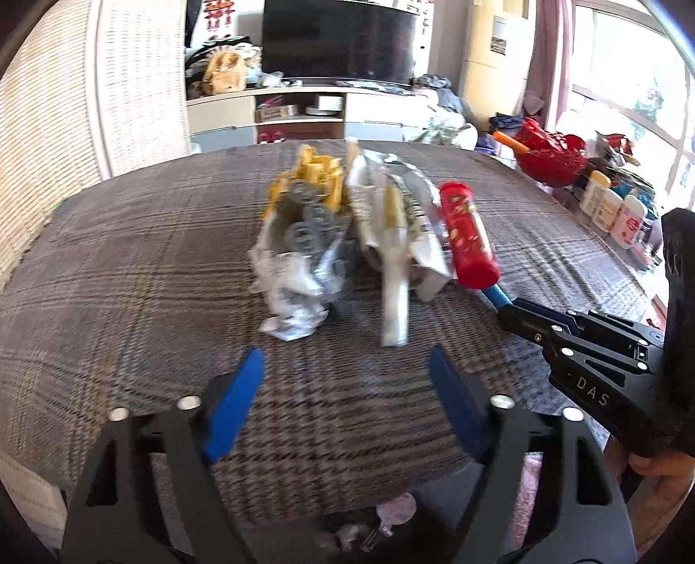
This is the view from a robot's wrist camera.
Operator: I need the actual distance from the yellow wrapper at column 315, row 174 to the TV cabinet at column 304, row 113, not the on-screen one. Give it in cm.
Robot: 151.3
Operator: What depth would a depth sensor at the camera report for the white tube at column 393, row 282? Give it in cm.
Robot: 14.7
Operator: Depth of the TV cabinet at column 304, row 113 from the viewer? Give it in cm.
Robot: 134.9
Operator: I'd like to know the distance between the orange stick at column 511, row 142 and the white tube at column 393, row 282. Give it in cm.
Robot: 54.2
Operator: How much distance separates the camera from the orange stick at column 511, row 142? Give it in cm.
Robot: 45.1
